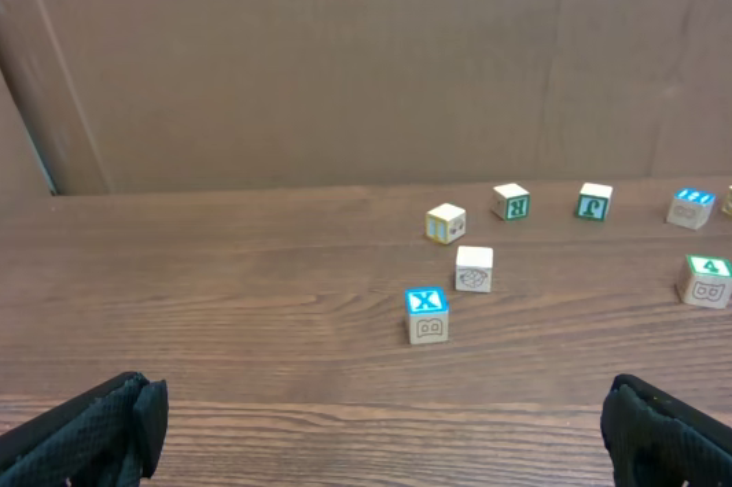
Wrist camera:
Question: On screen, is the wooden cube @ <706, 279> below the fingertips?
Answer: No.

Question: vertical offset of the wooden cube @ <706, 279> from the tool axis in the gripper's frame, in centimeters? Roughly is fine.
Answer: Down: 11 cm.

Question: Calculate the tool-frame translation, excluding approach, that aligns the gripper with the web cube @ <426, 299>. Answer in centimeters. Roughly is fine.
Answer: Right: 5 cm, down: 12 cm.

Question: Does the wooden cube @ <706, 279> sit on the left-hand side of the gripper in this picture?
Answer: No.

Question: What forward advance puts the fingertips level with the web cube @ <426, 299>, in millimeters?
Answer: 221 mm.

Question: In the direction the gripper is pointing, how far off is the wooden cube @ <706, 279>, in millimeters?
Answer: 233 mm.

